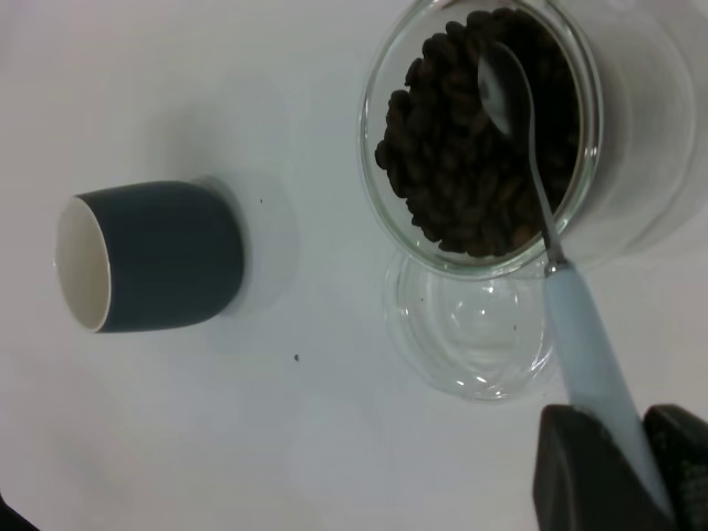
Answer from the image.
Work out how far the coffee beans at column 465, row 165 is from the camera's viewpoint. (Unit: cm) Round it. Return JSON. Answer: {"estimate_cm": 21}
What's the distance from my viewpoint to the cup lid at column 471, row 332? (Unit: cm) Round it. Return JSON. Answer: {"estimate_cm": 31}
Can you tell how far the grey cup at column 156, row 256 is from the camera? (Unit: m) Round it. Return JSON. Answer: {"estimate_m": 0.39}
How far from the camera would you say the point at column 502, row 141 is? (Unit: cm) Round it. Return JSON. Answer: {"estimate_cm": 20}
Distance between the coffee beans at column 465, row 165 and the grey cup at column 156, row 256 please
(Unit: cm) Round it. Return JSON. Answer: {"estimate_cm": 23}
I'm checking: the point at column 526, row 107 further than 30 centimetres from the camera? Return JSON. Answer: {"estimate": false}
